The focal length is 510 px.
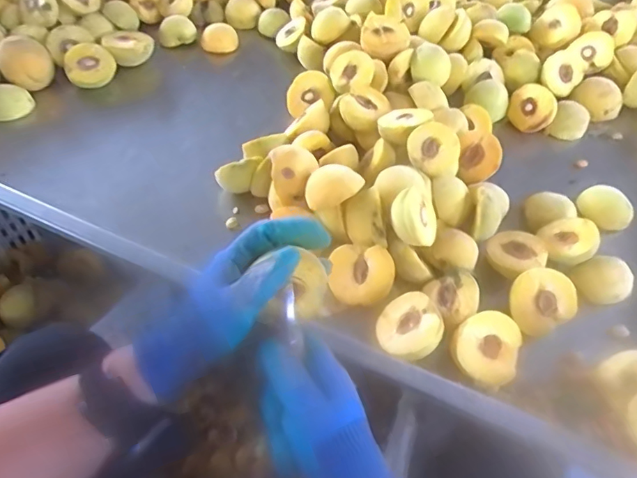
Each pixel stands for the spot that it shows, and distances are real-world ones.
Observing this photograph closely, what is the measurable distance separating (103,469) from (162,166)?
16.66 inches

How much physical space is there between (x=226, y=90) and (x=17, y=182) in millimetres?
324

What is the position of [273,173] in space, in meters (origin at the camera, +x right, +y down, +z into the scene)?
(-0.054, -0.079, 0.610)

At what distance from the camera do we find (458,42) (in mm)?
816

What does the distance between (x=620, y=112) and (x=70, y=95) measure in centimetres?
90.5

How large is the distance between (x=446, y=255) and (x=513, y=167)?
0.26 metres

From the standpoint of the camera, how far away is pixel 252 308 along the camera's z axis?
0.40 meters

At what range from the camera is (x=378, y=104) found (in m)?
0.71

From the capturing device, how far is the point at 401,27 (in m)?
0.78

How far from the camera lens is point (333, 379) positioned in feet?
1.28

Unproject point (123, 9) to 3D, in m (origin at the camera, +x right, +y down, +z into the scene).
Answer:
(-0.342, -0.404, 0.893)

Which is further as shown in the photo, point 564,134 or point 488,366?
point 564,134

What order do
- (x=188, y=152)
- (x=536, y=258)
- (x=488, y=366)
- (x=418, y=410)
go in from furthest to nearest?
1. (x=188, y=152)
2. (x=418, y=410)
3. (x=536, y=258)
4. (x=488, y=366)

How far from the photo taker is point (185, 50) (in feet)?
2.99

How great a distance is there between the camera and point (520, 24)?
86.3 centimetres

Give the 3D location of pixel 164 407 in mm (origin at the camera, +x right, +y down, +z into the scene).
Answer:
(-123, 135, 407)

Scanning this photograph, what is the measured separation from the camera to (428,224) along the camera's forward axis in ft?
1.85

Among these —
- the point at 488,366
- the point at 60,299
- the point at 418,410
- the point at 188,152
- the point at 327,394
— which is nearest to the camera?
the point at 327,394

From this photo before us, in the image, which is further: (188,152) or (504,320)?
(188,152)

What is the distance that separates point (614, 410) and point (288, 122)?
1.821 feet

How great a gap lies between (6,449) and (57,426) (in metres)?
0.04

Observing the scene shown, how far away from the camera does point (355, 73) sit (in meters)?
0.74

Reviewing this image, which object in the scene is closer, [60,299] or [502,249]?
[502,249]
